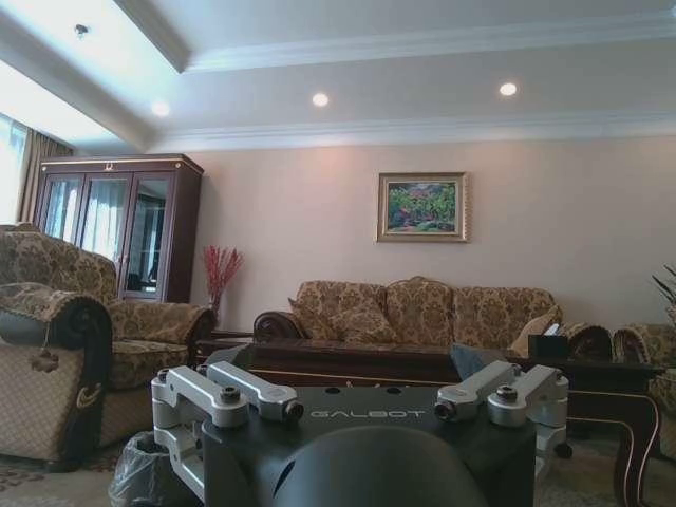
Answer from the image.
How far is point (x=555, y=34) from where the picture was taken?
About 272.1 centimeters.
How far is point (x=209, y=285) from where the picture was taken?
About 376.7 centimeters.
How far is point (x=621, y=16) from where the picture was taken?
About 263.5 centimeters.
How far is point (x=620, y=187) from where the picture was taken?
About 342.9 centimeters.
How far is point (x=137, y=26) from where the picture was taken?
About 274.4 centimeters.
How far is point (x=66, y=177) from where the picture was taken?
About 397.6 centimeters.
